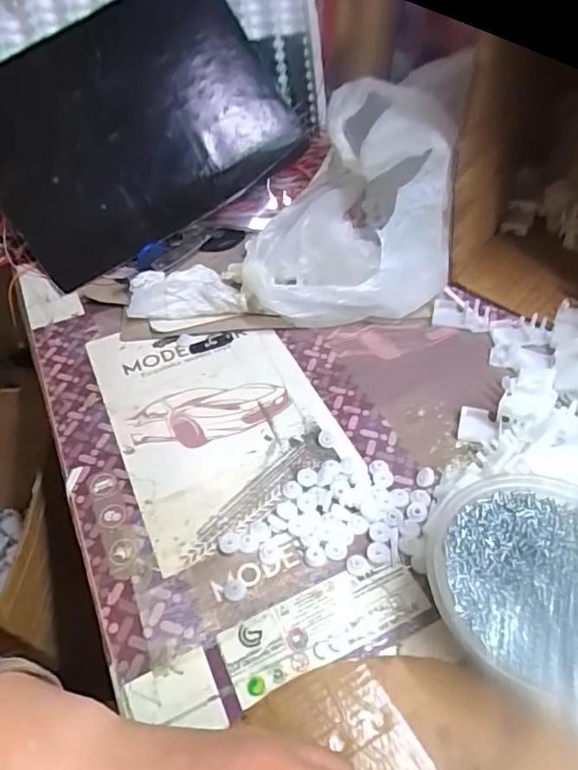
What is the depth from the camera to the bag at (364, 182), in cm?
46.8
